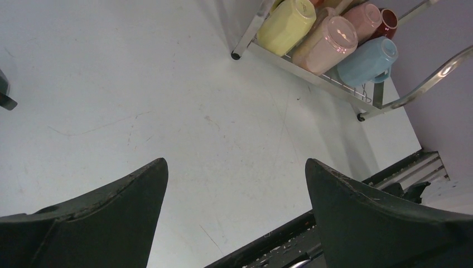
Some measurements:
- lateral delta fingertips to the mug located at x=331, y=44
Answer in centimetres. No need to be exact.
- Roughly 18 centimetres to the right.
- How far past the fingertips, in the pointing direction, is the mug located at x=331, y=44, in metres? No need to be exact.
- Close to 0.34 metres.
